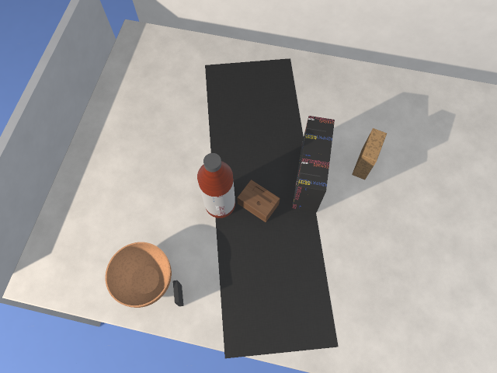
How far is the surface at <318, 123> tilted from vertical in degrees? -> 90°
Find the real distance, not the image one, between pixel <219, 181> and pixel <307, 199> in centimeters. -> 19.5 centimeters
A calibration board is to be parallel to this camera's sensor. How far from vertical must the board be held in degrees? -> 67°
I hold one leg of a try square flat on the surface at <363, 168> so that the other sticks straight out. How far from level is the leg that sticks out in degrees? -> 0°
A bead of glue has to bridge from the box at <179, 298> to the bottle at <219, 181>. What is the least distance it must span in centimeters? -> 15.4 centimeters
